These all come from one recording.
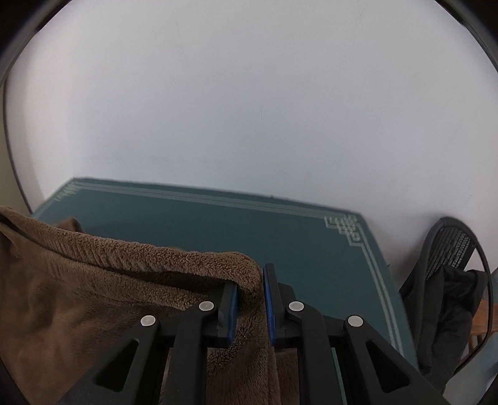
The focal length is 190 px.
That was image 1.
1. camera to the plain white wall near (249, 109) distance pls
27.3 centimeters
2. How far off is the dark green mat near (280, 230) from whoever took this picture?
29.8 centimeters
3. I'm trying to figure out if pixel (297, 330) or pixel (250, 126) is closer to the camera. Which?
pixel (297, 330)
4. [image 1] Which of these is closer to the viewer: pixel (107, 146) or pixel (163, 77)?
pixel (163, 77)
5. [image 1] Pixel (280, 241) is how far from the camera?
27.8 centimeters
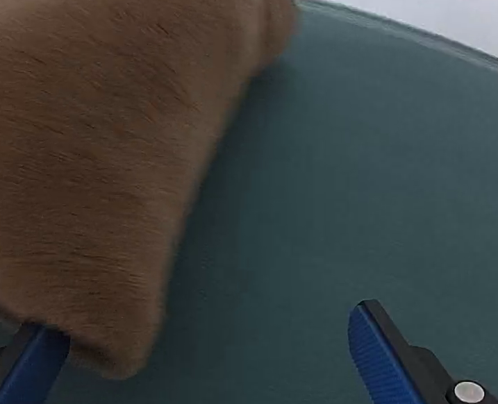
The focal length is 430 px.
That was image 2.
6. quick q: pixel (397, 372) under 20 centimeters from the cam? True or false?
true
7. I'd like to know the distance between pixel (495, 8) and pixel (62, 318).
51.6 centimeters
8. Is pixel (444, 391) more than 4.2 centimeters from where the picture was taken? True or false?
true
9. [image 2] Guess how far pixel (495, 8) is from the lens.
39.9 centimeters
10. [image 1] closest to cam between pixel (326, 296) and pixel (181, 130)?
pixel (326, 296)
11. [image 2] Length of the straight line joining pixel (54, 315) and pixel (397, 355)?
8.5 centimeters
